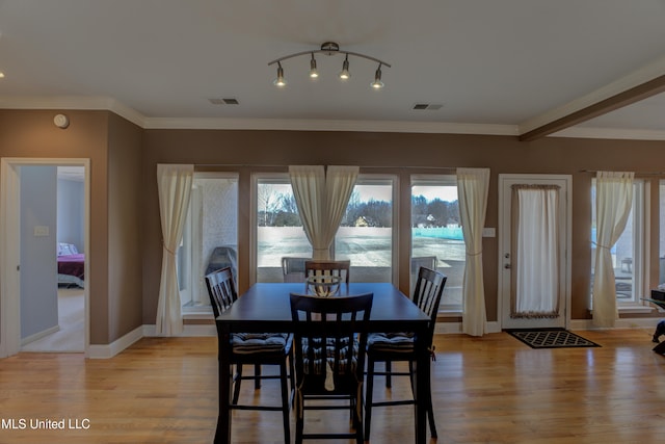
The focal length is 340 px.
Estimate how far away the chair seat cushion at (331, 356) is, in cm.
211.3
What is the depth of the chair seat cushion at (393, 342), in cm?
232.0
